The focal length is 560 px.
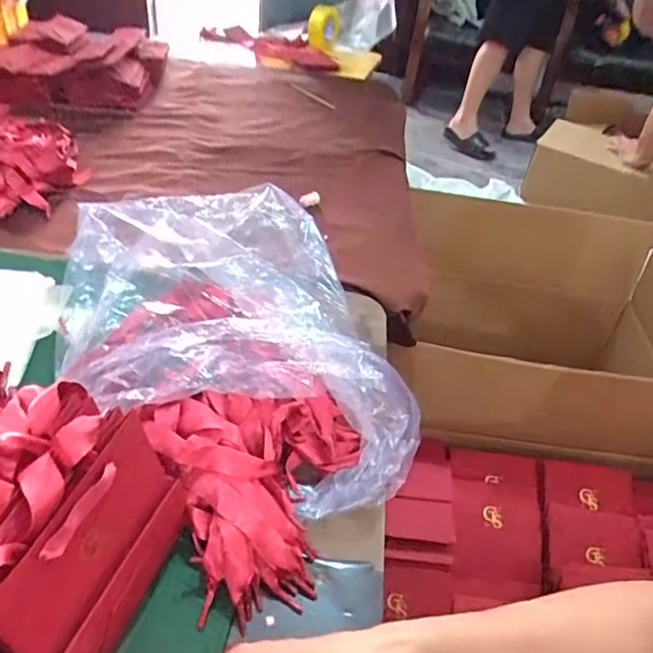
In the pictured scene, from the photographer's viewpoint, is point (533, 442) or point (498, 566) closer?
point (498, 566)

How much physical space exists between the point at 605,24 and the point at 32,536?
7.315 ft

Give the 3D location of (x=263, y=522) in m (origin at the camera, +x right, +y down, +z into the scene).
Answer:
(-0.048, 0.149, 0.426)

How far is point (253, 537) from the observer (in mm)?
420

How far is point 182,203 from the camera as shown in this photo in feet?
2.41

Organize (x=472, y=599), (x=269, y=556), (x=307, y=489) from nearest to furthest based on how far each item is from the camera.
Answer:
(x=269, y=556)
(x=307, y=489)
(x=472, y=599)

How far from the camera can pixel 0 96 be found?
3.831 feet

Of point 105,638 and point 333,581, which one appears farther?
point 333,581

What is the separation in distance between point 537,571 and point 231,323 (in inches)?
23.54

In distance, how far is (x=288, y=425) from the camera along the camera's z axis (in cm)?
50.0

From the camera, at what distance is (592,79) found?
1.93m

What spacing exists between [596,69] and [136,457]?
209.5 cm

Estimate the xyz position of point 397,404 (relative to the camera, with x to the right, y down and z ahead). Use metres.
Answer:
(0.064, 0.070, 0.500)

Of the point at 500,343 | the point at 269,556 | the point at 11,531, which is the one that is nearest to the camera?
the point at 11,531

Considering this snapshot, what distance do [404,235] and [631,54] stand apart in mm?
1367

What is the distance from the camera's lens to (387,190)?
1.10 m

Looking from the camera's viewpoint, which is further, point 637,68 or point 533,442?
point 637,68

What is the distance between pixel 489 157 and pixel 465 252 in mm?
1278

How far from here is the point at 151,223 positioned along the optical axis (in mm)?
682

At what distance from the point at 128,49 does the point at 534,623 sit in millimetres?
1357

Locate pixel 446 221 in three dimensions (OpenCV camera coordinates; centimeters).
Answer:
(25.0, -21.9, 116.4)

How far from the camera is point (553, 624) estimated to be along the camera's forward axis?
1.160 feet

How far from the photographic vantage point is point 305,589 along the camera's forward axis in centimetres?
42.7
